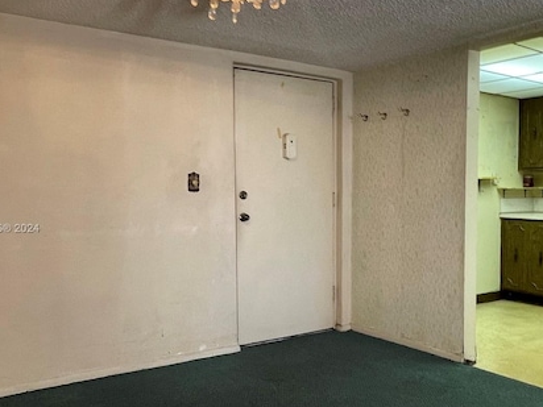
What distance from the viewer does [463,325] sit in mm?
3592

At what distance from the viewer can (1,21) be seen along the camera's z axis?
3.11 meters

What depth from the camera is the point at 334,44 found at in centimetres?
361

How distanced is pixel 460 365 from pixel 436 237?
91 centimetres

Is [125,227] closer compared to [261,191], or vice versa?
[125,227]

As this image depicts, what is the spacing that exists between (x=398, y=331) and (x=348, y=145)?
5.25ft

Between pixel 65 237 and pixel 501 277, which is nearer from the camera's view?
pixel 65 237

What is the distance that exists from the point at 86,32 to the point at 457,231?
2.77 meters

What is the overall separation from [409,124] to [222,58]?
58.3 inches

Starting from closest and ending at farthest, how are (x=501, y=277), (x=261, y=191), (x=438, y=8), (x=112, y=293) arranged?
1. (x=438, y=8)
2. (x=112, y=293)
3. (x=261, y=191)
4. (x=501, y=277)

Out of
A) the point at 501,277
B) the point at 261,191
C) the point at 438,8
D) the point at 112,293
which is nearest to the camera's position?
the point at 438,8

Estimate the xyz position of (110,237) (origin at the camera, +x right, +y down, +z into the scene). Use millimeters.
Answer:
(-1036, 224, 3429)

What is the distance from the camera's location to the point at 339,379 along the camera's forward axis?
3.26 metres

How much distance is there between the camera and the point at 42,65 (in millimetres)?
3225

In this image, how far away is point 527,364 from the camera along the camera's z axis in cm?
353

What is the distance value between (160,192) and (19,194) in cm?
85

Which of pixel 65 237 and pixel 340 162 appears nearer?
pixel 65 237

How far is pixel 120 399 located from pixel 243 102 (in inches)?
87.8

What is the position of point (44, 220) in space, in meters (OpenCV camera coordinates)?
(-1.36, 0.11, 3.22)

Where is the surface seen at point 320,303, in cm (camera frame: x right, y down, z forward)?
(42, 86, 444)

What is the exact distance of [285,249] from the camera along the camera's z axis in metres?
4.22

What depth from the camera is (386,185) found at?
4.20 metres

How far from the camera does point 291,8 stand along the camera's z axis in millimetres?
2935
